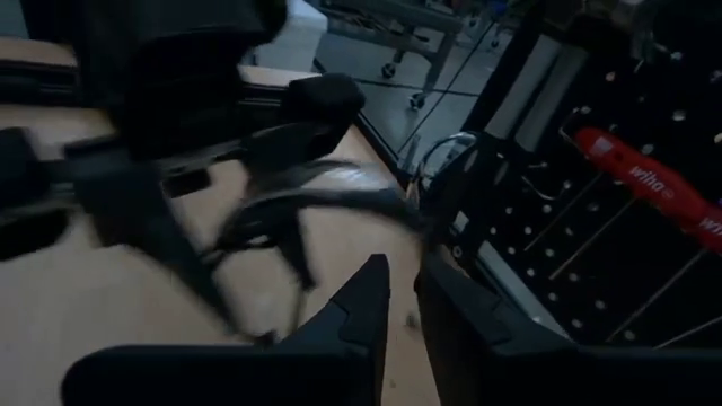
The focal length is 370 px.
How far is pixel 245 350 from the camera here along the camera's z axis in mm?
36

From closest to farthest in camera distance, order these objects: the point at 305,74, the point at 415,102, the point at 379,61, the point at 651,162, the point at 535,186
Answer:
the point at 651,162, the point at 535,186, the point at 305,74, the point at 415,102, the point at 379,61

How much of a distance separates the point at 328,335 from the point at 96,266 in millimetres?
331

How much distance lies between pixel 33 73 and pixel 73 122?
0.089 metres

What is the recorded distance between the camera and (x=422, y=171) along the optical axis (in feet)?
1.442

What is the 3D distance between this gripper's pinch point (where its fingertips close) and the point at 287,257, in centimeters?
7.8

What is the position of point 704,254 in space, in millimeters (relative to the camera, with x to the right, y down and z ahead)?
(250, 37, 267)

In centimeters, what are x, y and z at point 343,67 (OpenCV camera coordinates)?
(-18.1, -118.8, 315.6)

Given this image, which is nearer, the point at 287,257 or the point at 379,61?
the point at 287,257

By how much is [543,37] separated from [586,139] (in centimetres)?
9.7

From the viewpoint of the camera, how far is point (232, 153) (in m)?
0.182

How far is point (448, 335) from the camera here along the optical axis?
0.249 feet

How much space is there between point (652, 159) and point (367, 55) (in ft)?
10.902

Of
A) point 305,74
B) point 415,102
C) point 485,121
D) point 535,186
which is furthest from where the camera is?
point 415,102

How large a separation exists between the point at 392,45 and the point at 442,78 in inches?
25.19

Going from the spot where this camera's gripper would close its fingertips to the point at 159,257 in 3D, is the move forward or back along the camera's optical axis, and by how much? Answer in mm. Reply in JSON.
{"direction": "forward", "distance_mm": 34}

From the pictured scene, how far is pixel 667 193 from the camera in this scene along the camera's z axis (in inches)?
10.20

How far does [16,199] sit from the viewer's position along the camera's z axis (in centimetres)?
12.5

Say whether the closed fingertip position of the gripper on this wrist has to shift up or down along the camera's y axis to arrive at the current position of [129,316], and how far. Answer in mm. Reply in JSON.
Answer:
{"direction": "down", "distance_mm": 69}

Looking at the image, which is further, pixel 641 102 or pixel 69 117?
pixel 69 117

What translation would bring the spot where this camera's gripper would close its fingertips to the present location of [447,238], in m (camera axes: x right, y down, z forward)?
(0.087, 0.022, 0.324)

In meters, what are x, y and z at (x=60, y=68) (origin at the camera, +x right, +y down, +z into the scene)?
(-0.396, -0.178, 0.471)

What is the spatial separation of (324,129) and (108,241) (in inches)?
4.62

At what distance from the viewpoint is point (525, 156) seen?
337mm

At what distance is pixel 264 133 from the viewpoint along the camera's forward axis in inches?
6.79

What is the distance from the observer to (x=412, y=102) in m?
3.003

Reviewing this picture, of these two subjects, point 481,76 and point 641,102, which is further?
point 481,76
